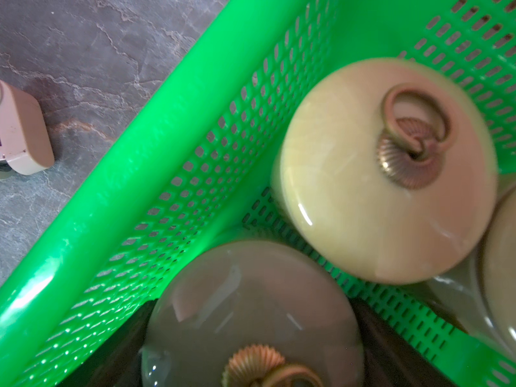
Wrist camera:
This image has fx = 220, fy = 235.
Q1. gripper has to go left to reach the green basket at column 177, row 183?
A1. Yep.

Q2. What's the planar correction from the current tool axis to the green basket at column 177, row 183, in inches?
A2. Left 1.3 in, up 1.9 in.

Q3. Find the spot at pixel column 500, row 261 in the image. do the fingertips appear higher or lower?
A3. Lower.

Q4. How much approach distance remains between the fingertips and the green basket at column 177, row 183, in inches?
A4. ~1.0 in.

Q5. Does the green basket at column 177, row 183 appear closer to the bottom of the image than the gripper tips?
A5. Nope.

